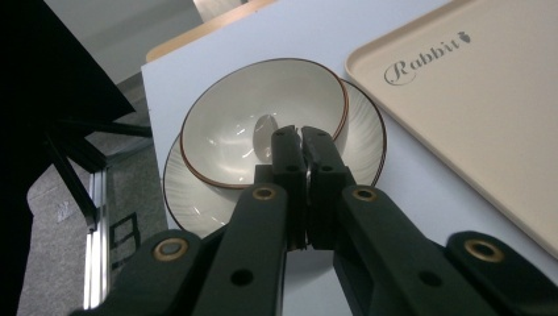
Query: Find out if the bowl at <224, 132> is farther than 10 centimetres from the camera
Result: yes
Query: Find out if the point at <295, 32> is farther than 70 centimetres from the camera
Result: no
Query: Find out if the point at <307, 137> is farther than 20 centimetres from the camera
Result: no
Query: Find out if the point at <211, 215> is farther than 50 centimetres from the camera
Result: no
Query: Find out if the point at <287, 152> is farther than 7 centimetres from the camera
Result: yes
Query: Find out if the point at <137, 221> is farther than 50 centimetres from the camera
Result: yes
